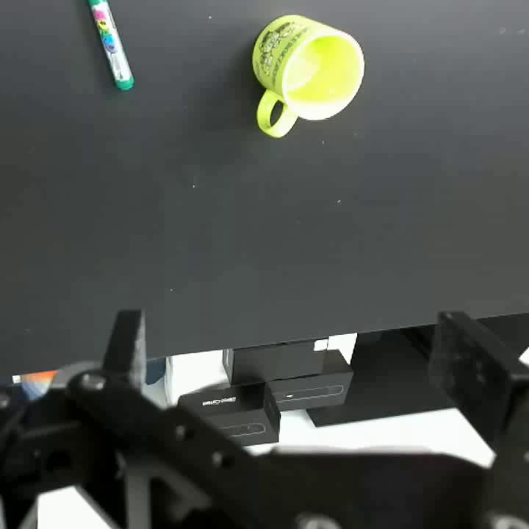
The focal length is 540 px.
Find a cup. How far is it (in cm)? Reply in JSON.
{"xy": [326, 83], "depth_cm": 58.1}
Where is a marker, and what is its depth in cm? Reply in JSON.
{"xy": [108, 31], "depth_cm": 53.6}
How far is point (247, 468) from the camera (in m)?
0.083
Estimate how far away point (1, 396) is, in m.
0.107
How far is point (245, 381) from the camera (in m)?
1.028
